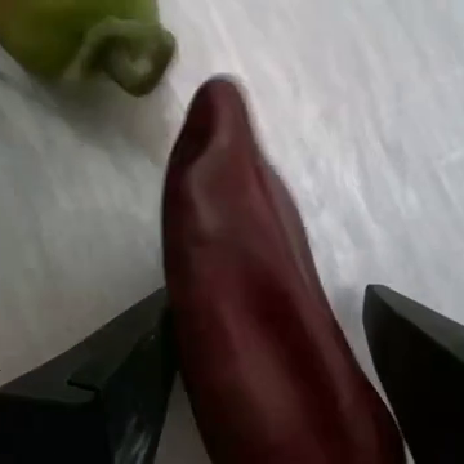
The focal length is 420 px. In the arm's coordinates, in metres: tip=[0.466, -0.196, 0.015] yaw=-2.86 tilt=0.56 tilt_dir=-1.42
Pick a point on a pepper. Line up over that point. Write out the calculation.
Pepper: at (83, 38)
Where the gripper would land: (273, 305)
Error right in the image ~ -0.048 m
Error up in the image ~ 0.062 m
Image right, in the arm's axes = (cos(yaw), sin(yaw)) = (cos(-2.86), sin(-2.86)) = (-0.961, -0.278)
Image up, in the arm's axes = (-sin(yaw), cos(yaw)) = (0.278, -0.961)
Move = error right * image right + error up * image up = -0.048 * (-0.961, -0.278) + 0.062 * (0.278, -0.961) = (0.063, -0.046) m
Target = tip + move = (0.466, -0.196) + (0.063, -0.046) = (0.529, -0.242) m
Length of the move = sqrt(0.063**2 + (-0.046)**2) = 0.078 m
Lined up before moving (within 0.02 m)? 0.078 >= 0.02, so no
